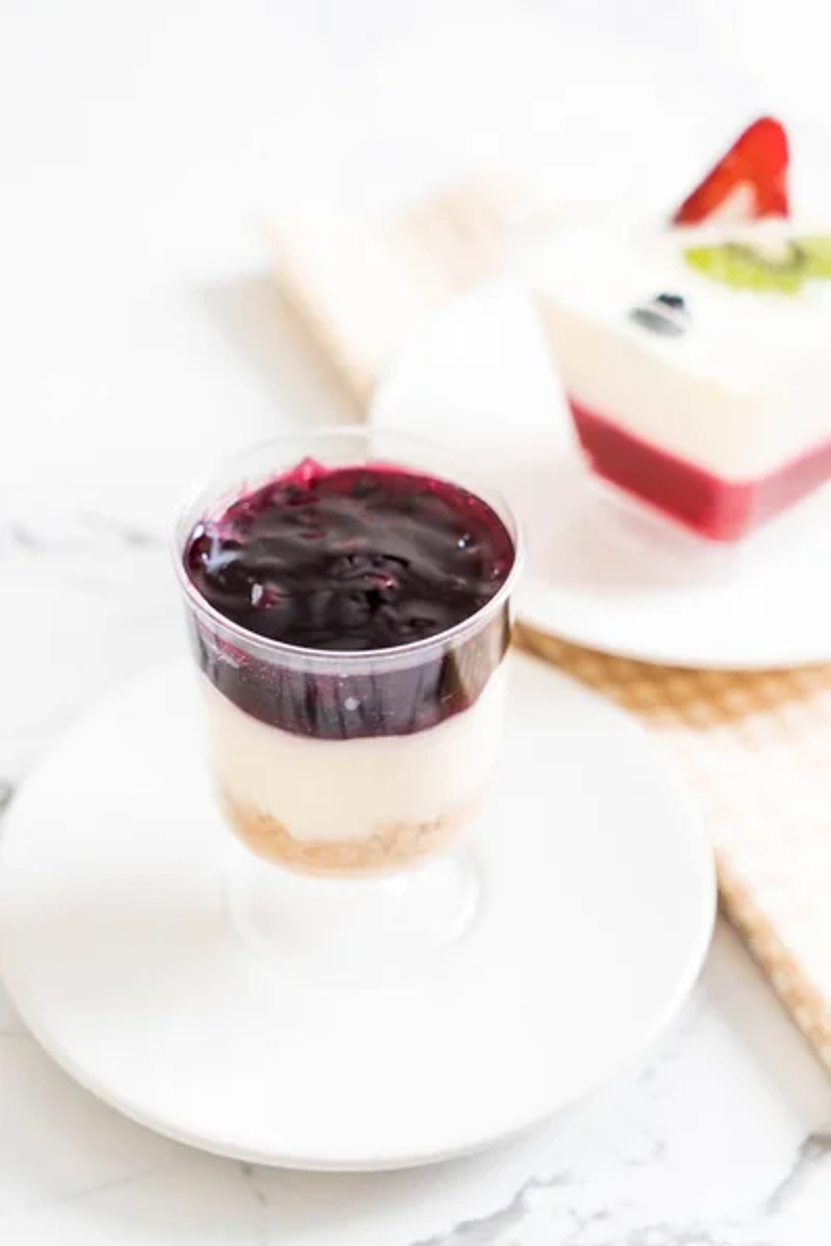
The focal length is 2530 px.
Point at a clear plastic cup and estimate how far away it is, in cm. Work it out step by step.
Position in the image: (350, 727)
Opposite edges: (333, 432), (354, 939)
Apparent size = sqrt((354 - 333)^2 + (939 - 432)^2) = 507 px
True size: about 9.1 cm
Depth = focal length * true size / apparent size = 2530 * 9.1 / 507 = 45.4 cm
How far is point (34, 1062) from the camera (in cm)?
46.0
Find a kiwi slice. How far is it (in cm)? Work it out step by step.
Position in the image: (753, 266)
Opposite edges: (686, 260), (829, 271)
Apparent size = sqrt((829 - 686)^2 + (271 - 260)^2) = 143 px
True size: about 3.2 cm
Depth = focal length * true size / apparent size = 2530 * 3.2 / 143 = 56.6 cm
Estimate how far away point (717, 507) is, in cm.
55.2
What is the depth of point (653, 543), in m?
0.57
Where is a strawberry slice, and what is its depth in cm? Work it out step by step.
Position in the image: (744, 179)
Opposite edges: (674, 223), (786, 140)
Apparent size = sqrt((786 - 674)^2 + (223 - 140)^2) = 139 px
True size: about 3.2 cm
Depth = focal length * true size / apparent size = 2530 * 3.2 / 139 = 58.2 cm
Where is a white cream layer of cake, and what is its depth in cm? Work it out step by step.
Position in the image: (354, 769)
Opposite edges: (215, 775), (493, 765)
Apparent size = sqrt((493 - 215)^2 + (775 - 765)^2) = 278 px
True size: about 5.0 cm
Depth = focal length * true size / apparent size = 2530 * 5.0 / 278 = 45.5 cm
